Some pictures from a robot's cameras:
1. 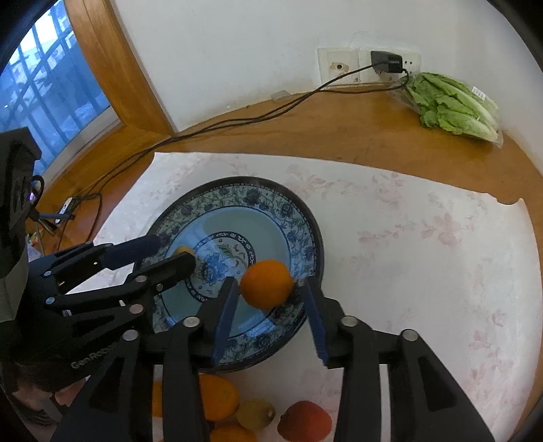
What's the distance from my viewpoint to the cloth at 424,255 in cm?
13.7 cm
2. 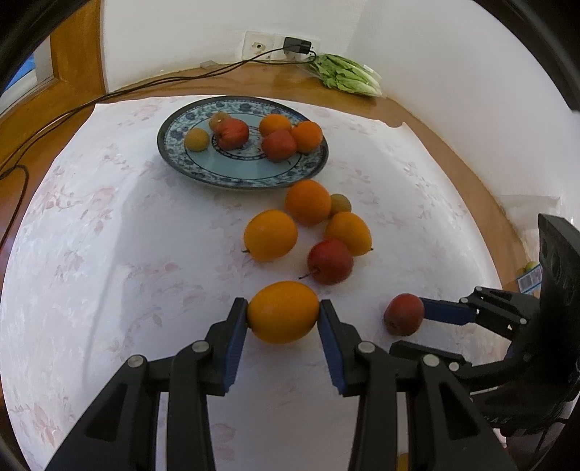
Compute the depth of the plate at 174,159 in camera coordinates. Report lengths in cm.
16.8 cm
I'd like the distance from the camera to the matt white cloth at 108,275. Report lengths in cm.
12.1 cm
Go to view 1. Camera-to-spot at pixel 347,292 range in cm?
14.1 cm
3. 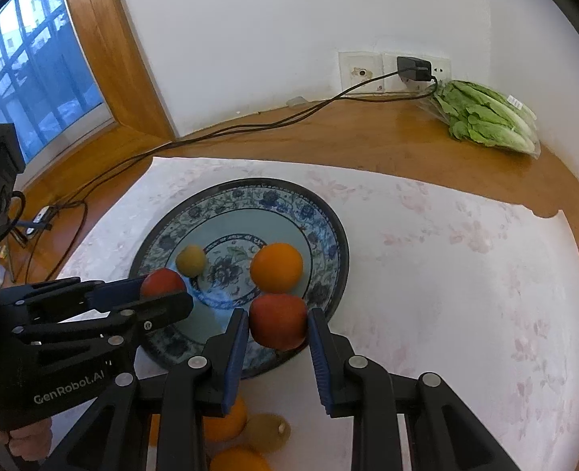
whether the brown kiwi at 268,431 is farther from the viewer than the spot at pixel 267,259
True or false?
false
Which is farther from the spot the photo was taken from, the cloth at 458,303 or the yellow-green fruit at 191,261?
the yellow-green fruit
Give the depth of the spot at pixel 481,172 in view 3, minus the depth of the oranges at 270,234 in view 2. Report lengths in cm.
9.8 cm
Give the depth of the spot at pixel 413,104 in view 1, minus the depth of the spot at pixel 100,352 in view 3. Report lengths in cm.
18.0 cm
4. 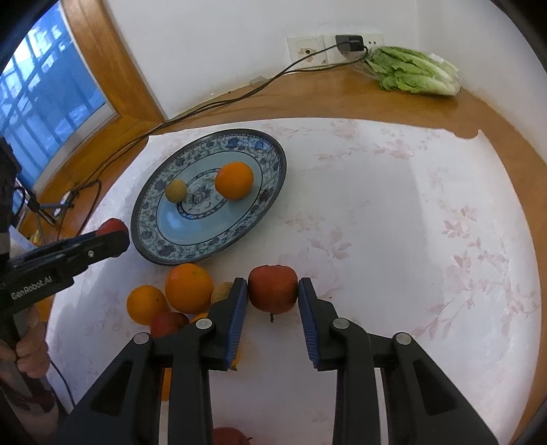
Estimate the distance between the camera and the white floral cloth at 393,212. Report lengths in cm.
14.8 cm
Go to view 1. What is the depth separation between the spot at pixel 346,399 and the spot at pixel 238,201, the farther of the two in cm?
16.2 cm
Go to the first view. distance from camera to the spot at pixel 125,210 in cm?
26.4 cm
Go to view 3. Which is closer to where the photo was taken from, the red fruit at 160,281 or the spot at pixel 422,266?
the red fruit at 160,281
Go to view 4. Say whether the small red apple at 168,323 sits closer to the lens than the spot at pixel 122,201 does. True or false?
true
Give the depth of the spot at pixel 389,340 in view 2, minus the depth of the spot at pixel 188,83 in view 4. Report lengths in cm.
-21.8 cm
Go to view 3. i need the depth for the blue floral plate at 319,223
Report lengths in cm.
18.9 cm
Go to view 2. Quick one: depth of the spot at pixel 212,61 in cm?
35.9 cm
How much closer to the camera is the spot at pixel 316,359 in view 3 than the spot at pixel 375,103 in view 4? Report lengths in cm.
16.6 cm
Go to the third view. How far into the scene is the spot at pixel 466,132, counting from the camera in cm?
28.2 cm
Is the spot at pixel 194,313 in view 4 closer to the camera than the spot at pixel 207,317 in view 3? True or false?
true
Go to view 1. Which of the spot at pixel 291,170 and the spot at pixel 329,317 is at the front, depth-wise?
the spot at pixel 329,317
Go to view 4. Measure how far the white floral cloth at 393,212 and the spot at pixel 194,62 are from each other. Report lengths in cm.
47.8 cm
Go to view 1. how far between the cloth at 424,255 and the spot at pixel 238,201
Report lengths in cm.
17.7 cm
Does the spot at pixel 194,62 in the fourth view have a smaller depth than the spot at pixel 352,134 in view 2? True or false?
false
